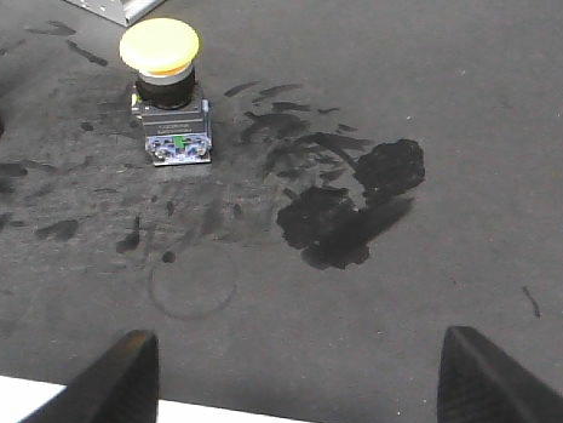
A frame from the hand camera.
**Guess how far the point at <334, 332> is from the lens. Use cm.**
The depth is 28.3cm.

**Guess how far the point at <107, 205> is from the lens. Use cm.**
The depth is 33.3cm.

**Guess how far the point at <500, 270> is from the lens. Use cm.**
The depth is 30.2cm.

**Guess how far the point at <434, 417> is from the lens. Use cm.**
The depth is 25.7cm.

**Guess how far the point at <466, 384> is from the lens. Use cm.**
The depth is 10.3cm.

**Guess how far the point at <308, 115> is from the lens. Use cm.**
The depth is 37.6cm.

